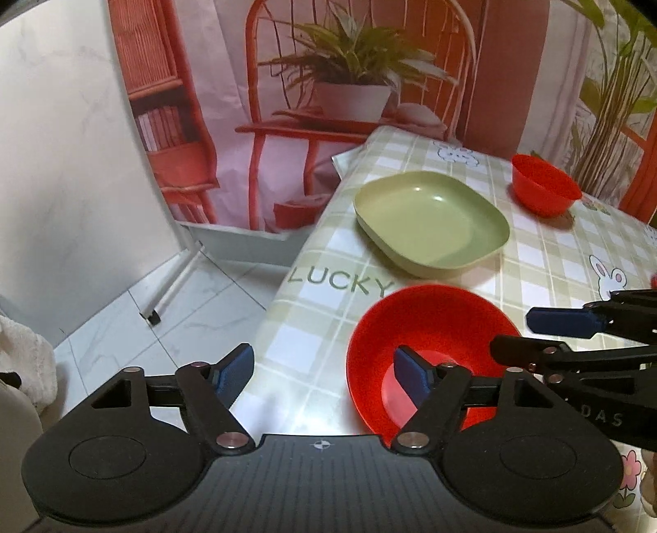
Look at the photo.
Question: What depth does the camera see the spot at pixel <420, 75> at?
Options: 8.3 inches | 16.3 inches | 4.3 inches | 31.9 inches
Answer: 16.3 inches

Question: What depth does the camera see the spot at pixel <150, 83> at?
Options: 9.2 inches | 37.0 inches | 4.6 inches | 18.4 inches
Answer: 18.4 inches

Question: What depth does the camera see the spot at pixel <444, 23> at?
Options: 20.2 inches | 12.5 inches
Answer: 12.5 inches

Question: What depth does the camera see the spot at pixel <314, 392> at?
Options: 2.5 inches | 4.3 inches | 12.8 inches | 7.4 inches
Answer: 7.4 inches

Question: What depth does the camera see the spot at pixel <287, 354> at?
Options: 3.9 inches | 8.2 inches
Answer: 8.2 inches

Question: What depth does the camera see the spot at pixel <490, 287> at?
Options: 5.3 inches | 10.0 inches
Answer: 10.0 inches

